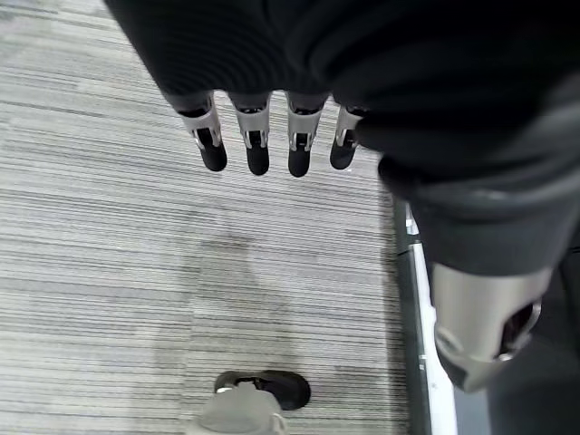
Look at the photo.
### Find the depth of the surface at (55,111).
653mm

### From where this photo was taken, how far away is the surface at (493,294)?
62mm

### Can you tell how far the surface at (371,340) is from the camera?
636mm

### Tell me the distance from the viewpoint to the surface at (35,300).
545mm

